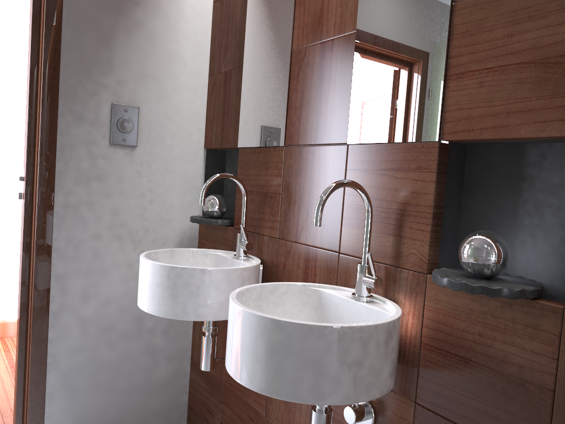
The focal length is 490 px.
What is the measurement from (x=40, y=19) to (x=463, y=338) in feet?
5.95

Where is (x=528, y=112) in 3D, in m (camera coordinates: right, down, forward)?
(0.49, -0.20, 0.98)

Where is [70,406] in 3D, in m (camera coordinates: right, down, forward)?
(-0.85, 0.78, 1.96)

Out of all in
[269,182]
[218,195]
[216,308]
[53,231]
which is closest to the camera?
[216,308]

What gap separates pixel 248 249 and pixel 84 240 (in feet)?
2.24

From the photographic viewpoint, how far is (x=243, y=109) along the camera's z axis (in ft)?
6.23

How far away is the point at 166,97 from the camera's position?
2067mm

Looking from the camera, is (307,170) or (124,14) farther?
(124,14)

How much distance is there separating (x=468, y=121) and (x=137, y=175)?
138 centimetres

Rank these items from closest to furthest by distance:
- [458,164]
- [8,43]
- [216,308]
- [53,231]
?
[458,164] → [216,308] → [53,231] → [8,43]

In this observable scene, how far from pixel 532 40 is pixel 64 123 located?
1.58 m

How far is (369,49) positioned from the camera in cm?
135

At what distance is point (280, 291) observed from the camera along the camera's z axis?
1.37 m

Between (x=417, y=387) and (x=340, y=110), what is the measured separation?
2.58 feet

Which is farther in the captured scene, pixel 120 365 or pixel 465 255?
pixel 120 365

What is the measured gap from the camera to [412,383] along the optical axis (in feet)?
3.94

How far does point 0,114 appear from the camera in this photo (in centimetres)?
309

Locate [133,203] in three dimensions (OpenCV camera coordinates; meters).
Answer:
(-0.62, -0.04, 2.03)

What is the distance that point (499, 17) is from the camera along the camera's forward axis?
41.0 inches

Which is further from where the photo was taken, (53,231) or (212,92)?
(212,92)

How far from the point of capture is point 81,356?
1.96 meters

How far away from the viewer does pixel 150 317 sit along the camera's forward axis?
6.93ft

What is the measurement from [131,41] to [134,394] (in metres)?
1.48
